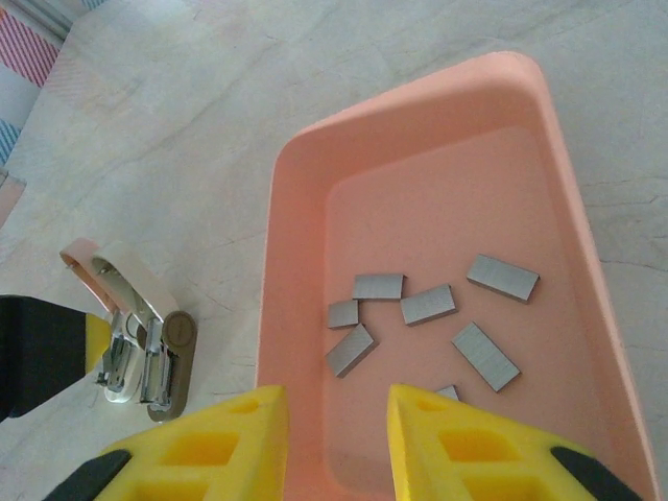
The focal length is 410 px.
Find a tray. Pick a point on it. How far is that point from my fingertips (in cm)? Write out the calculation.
Where the fingertips would meet: at (335, 406), depth ≈ 9.3 cm
Tray: at (444, 171), depth ≈ 21.0 cm
Ahead = object depth - fingertip depth = 21.0 - 9.3 = 11.7 cm
Right of the fingertips ≈ 5.8 cm
Down from the fingertips ≈ -7.6 cm
Straight-line distance = √(ahead² + right² + down²) = √(11.7² + 5.8² + (-7.6)²) = 15.1 cm
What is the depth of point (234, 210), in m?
0.292
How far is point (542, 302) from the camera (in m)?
0.165
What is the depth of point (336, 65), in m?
0.291
